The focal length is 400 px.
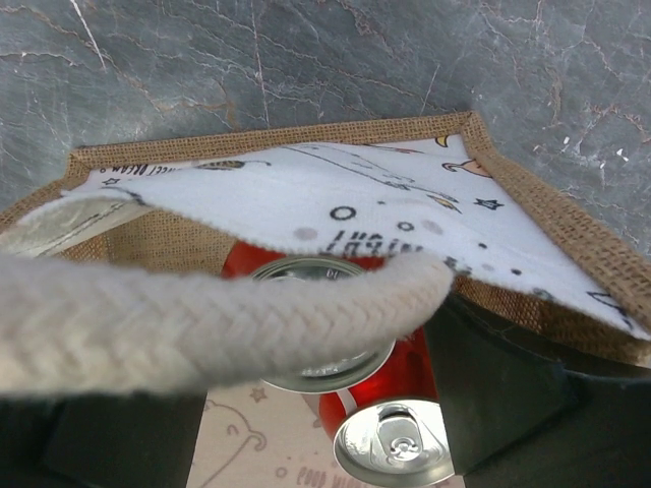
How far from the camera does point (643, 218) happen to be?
23.1cm

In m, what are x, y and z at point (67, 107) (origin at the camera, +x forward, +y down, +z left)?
(0.204, -0.072, 0.133)

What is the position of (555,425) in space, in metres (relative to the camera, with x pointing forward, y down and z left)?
(0.063, 0.029, -0.037)

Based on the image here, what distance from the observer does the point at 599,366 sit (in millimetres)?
68

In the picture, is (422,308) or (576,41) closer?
(422,308)

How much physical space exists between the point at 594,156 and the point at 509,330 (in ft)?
0.571

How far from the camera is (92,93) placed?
200mm

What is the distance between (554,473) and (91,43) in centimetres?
23.9

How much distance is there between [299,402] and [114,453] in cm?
15.4

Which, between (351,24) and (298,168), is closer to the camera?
(298,168)

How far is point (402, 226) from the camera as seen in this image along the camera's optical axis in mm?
83

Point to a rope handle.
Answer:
(203,326)

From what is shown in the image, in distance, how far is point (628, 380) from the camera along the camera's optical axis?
0.048 meters

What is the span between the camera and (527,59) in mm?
192

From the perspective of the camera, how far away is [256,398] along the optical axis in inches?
8.71

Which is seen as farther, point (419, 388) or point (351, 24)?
point (351, 24)

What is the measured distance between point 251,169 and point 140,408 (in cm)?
5.8

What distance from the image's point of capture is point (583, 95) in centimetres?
19.9
